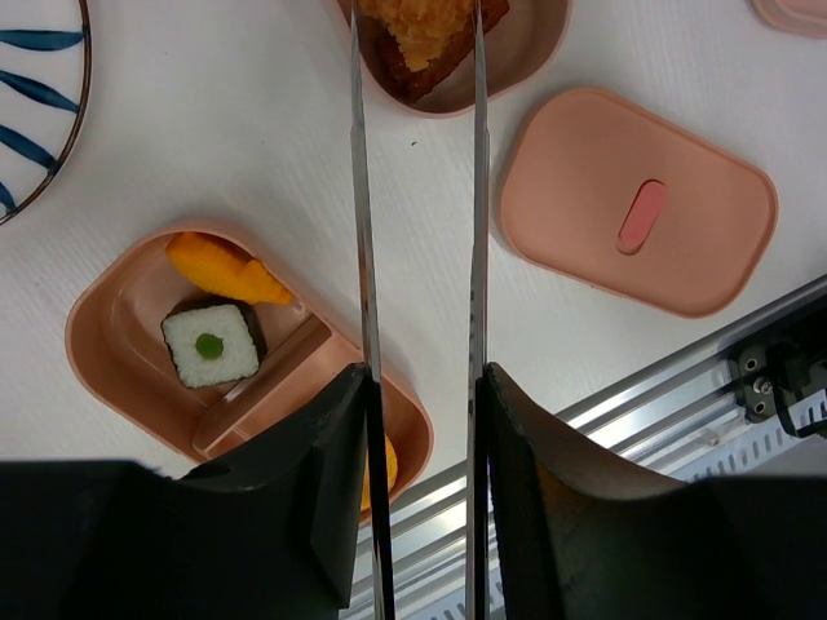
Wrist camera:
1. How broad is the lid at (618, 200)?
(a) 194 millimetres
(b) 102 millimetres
(b)
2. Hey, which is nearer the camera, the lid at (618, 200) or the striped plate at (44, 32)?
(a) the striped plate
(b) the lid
(a)
